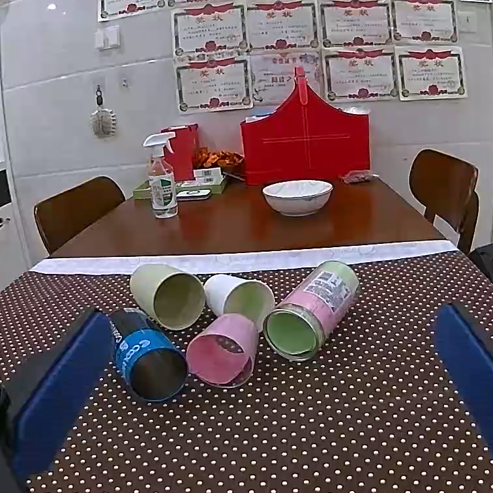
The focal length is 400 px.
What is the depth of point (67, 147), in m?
1.518
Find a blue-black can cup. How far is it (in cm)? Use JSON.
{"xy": [153, 367], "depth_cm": 36.5}
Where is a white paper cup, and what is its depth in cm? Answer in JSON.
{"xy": [229, 293], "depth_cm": 46.6}
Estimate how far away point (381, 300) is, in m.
0.538
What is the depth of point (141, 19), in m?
1.391
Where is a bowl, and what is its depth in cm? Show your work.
Position in the image: (302, 202)
Endpoints: (265, 198), (328, 198)
Span in pixels = 328 - 265 = 63 px
True span ~ 14.9 cm
Depth = focal length * true span / span in pixels = 400 * 14.9 / 63 = 94.6 cm
